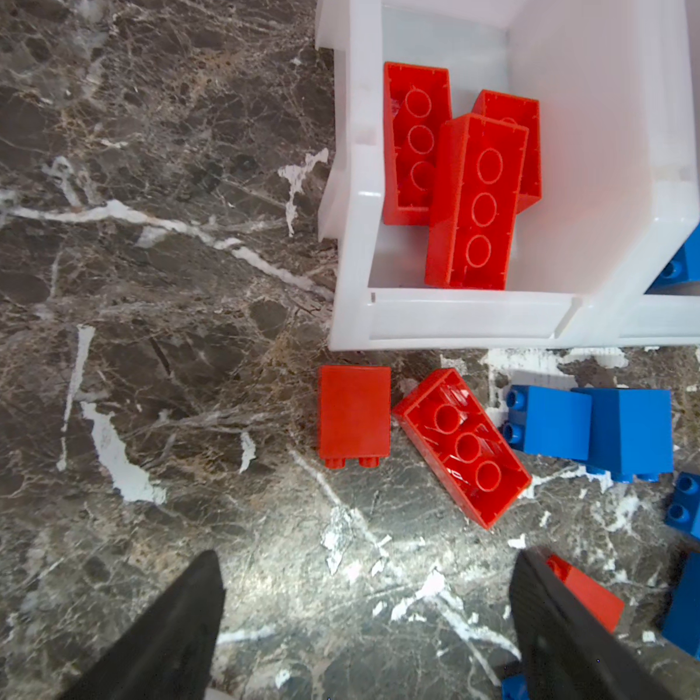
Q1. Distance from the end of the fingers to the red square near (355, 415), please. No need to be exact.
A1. 8 centimetres.

